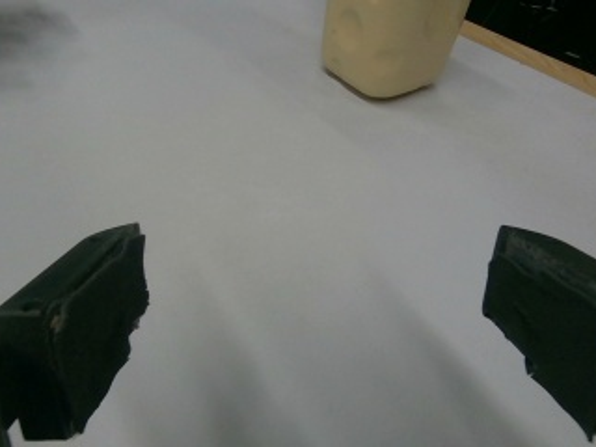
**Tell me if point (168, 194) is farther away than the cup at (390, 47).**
No

